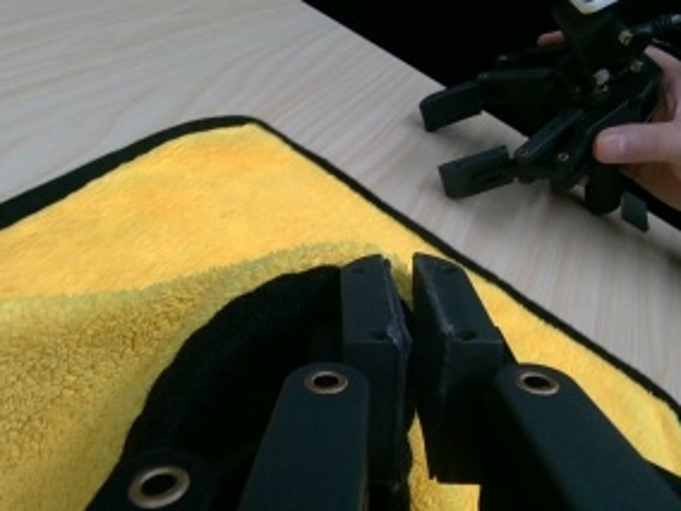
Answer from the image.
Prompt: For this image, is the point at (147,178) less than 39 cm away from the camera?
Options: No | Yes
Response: Yes

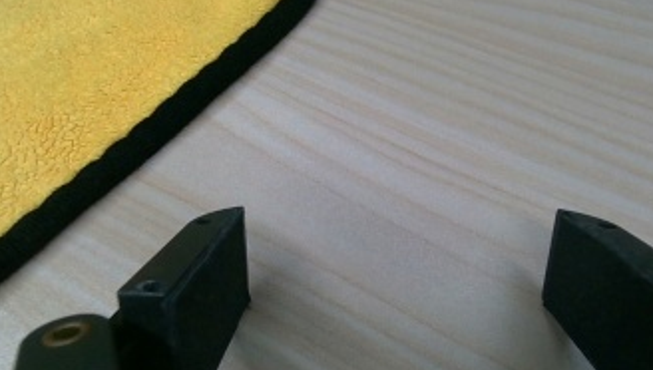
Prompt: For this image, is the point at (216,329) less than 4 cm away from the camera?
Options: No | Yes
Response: No

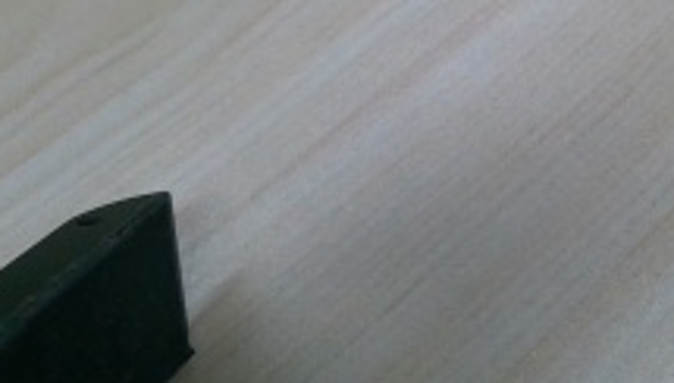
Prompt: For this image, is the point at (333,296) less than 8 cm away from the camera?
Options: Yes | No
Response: No

